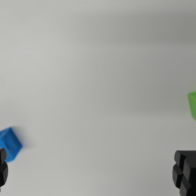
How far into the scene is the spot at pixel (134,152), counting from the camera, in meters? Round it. Around 0.47 meters.
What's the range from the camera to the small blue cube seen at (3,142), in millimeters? 405 millimeters, roughly.
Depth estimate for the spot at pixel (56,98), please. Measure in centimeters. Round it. I'd say 43 centimeters.
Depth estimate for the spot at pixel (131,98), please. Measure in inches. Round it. That's 17 inches.
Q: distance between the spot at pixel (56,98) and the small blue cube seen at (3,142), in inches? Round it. About 5 inches.
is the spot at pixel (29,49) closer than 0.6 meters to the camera yes
